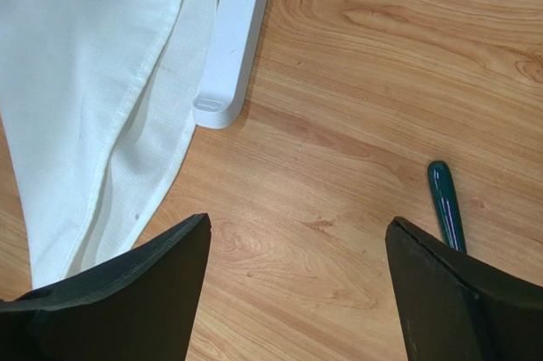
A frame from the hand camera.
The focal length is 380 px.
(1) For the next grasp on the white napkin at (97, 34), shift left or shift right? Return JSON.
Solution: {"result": "left"}
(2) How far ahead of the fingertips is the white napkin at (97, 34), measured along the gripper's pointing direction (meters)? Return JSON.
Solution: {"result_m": 0.221}
